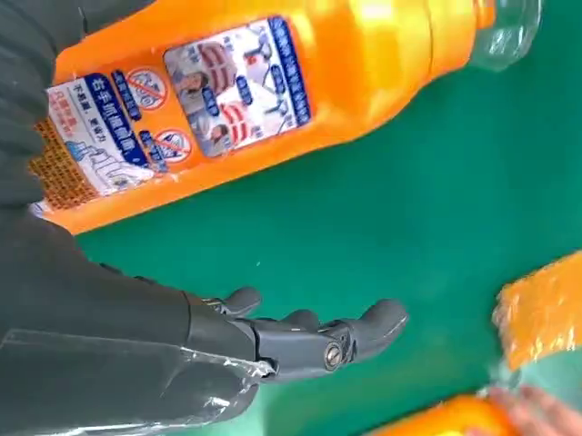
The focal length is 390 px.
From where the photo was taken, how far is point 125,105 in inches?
6.12

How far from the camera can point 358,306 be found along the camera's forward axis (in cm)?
31.9

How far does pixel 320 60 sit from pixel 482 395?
40.0 cm

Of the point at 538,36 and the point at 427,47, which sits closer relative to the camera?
the point at 427,47

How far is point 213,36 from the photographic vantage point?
0.152 metres

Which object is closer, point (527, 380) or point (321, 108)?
point (321, 108)

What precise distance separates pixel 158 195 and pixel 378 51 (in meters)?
0.116

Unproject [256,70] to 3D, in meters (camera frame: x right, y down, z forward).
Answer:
(-0.013, -0.060, 0.160)

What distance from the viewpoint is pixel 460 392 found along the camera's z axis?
0.408m

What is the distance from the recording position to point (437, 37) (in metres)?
0.163

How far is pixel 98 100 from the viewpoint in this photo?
0.153 metres

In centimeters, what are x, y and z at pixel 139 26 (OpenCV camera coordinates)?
(-5.6, -7.1, 14.8)

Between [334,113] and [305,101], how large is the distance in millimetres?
15

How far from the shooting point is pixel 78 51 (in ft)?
0.481

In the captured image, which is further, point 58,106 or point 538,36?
point 538,36

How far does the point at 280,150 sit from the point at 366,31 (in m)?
0.064

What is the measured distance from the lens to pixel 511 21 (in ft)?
0.605
